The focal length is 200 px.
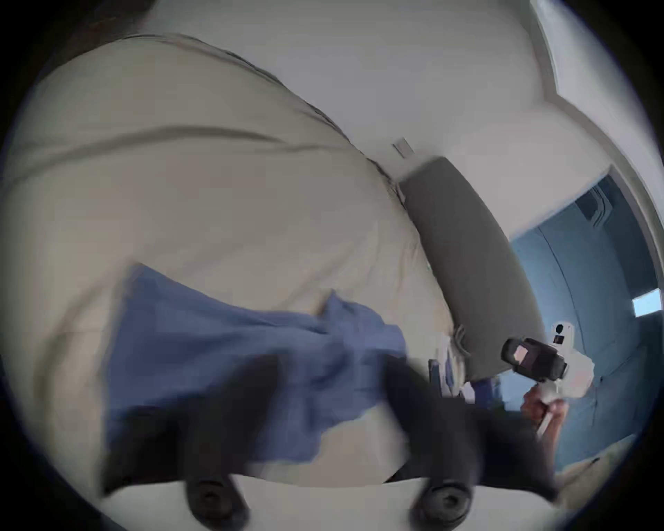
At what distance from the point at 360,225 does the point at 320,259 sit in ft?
0.843

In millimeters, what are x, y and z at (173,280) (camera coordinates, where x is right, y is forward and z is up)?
(-149, 146, -13)

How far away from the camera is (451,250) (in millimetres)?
1063

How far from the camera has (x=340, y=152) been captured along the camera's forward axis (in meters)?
0.808

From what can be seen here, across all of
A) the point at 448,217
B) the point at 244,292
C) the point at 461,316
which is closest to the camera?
the point at 244,292

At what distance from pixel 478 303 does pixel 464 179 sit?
34.52 inches

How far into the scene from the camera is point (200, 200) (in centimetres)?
20.1

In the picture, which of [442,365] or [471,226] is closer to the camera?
[442,365]

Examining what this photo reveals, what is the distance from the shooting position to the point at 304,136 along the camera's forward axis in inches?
21.94

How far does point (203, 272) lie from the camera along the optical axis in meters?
0.175

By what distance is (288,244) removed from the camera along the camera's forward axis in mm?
296

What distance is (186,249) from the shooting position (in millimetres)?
168

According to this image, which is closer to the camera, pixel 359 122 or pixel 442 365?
pixel 442 365

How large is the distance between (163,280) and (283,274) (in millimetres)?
154

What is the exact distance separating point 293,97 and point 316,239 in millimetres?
909

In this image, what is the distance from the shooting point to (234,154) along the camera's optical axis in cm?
27.9

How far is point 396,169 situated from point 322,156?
3.351 feet

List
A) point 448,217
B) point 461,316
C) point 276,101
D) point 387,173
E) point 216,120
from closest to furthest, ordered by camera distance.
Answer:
1. point 216,120
2. point 276,101
3. point 461,316
4. point 448,217
5. point 387,173

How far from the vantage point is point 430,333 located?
0.651 m

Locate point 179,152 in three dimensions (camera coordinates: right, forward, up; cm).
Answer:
(-21.6, 19.1, 16.2)

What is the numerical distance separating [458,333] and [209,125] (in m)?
1.267

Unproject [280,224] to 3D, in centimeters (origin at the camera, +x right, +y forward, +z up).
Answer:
(-8.2, 30.0, 6.6)

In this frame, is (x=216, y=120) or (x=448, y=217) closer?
(x=216, y=120)
